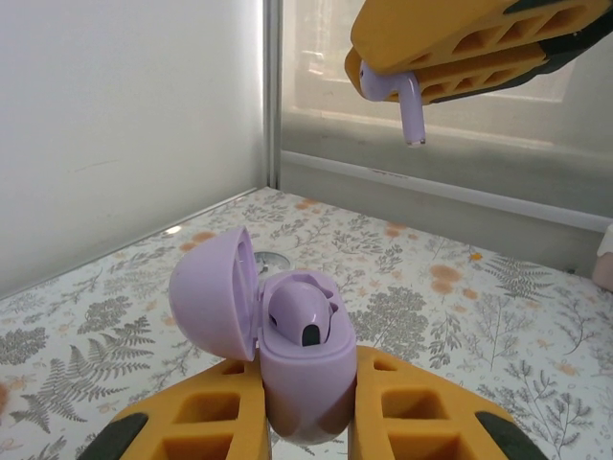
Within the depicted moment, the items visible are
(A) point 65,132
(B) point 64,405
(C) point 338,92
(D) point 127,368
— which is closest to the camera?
(B) point 64,405

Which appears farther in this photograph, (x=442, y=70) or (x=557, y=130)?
(x=557, y=130)

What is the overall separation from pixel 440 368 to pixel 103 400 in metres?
0.343

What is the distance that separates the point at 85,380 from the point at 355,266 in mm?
381

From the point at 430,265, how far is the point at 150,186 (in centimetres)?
51.7

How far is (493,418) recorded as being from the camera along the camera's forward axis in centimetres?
6.0

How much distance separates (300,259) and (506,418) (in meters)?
0.545

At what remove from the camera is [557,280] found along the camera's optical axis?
1.879ft

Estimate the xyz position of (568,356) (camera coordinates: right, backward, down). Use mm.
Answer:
(307, -431, 145)

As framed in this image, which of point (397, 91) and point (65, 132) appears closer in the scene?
point (397, 91)

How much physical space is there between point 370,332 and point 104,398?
29.2 cm

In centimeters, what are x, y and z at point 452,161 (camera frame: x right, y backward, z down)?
(29.9, -74.7, -13.7)

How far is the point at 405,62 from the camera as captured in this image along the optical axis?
0.103 metres

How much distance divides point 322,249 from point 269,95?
41.0 cm

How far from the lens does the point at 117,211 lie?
65.9 centimetres

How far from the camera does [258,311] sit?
0.270 ft

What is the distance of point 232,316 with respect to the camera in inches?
2.69

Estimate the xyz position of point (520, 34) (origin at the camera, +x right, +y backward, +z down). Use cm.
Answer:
(5.9, -10.1, -5.3)

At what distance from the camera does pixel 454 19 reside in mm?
92

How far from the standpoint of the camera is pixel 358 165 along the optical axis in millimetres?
861

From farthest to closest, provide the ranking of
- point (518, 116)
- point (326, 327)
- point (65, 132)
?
point (518, 116) > point (65, 132) > point (326, 327)

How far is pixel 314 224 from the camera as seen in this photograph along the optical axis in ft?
2.351

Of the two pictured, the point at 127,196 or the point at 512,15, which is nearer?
the point at 512,15
